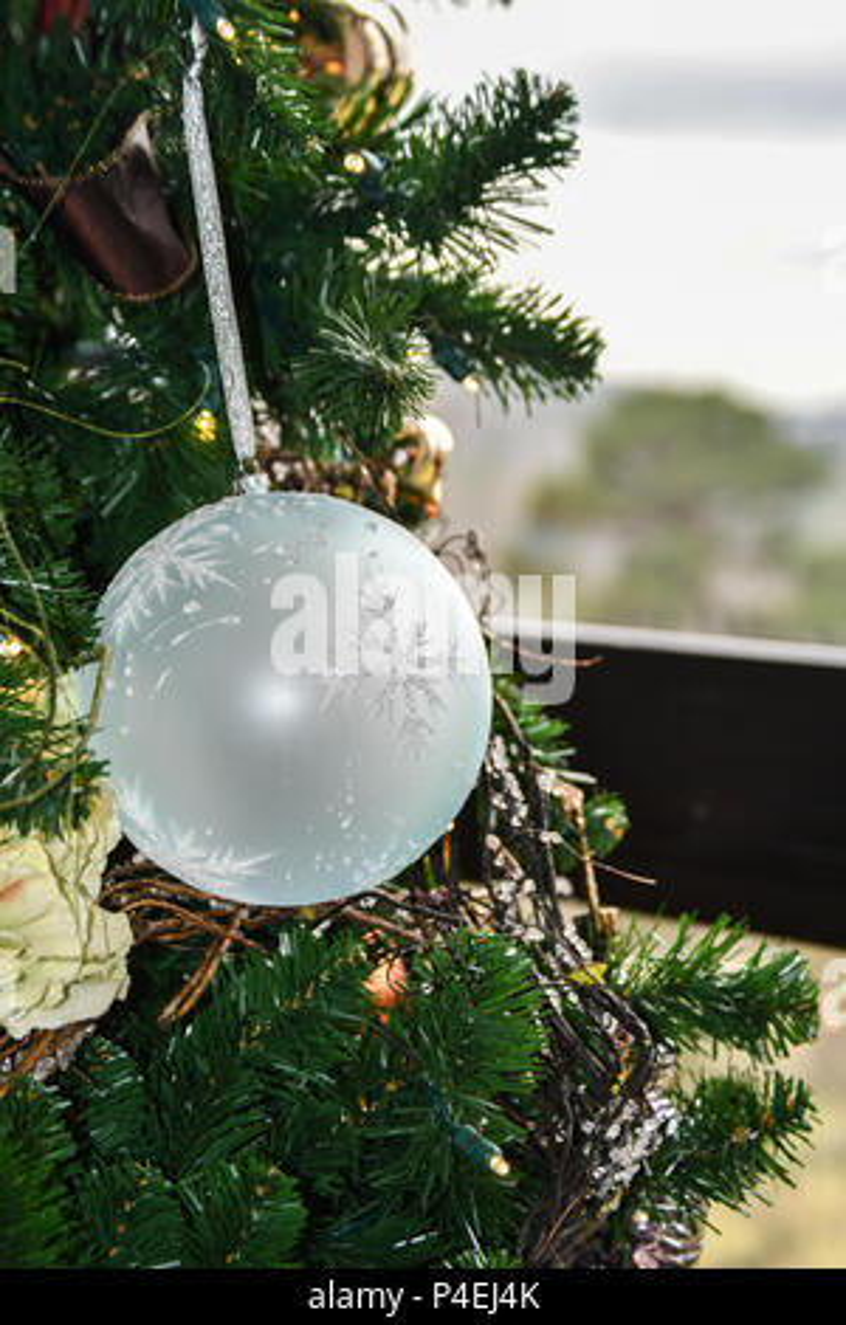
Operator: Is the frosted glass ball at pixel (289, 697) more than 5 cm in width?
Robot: Yes
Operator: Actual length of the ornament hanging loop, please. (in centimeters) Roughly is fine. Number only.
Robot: 12
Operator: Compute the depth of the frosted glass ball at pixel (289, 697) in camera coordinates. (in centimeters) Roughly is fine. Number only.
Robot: 41
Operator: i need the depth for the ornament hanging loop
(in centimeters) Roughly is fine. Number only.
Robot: 46
